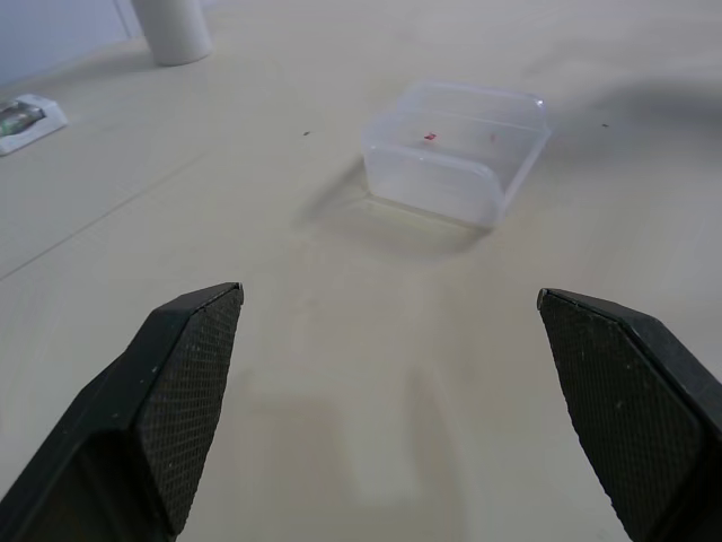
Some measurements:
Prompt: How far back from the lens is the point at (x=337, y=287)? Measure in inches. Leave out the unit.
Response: 9.8

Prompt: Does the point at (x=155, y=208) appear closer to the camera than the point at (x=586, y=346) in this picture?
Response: No

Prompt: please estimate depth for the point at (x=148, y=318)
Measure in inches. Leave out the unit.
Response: 2.9

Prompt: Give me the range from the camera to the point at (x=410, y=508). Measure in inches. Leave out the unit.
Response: 6.3

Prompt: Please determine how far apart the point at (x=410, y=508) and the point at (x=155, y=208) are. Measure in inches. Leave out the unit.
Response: 11.0

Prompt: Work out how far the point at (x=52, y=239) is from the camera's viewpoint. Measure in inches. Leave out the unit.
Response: 12.6

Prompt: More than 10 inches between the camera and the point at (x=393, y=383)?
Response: No

